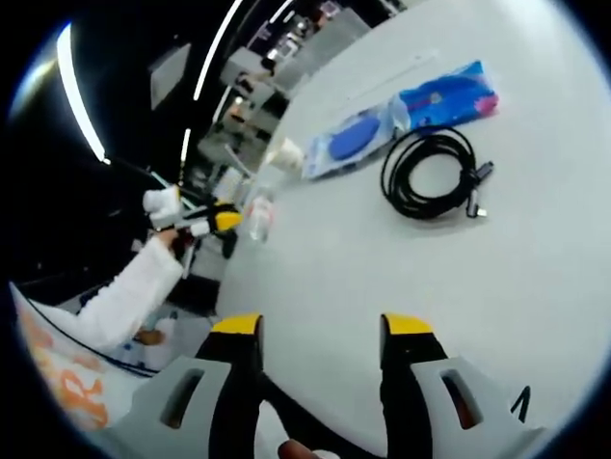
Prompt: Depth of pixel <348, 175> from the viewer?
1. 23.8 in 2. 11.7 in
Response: 2.

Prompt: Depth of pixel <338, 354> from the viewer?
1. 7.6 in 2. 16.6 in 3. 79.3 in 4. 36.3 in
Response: 1.

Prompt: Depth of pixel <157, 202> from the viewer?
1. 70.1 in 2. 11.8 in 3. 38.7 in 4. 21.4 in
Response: 2.

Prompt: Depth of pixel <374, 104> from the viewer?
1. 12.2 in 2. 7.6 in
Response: 1.

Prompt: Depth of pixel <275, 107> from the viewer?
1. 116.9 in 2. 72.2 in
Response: 1.

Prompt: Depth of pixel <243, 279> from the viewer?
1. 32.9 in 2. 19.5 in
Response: 2.

